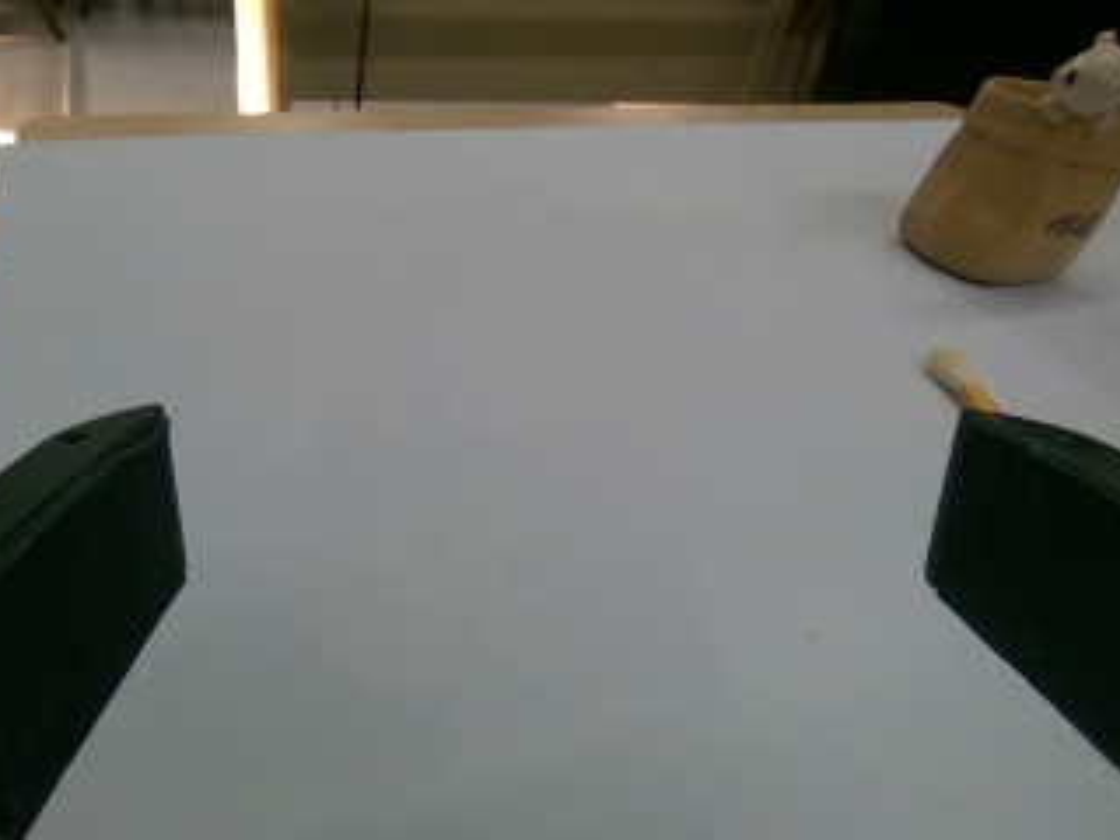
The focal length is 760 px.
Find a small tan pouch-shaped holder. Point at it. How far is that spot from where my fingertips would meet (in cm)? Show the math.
Where the fingertips would meet: pixel (543, 433), depth ≈ 11.2 cm
Small tan pouch-shaped holder: pixel (1013, 197), depth ≈ 33.2 cm
Ahead = object depth - fingertip depth = 33.2 - 11.2 = 22.0 cm
Right of the fingertips ≈ 22.7 cm
Down from the fingertips ≈ -10.0 cm
Distance = √(ahead² + right² + down²) = √(22.0² + 22.7² + (-10.0)²) = 33.2 cm
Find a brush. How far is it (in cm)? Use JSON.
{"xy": [946, 365], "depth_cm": 27.9}
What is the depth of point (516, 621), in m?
0.179
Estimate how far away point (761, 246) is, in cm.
36.1
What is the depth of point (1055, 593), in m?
0.073
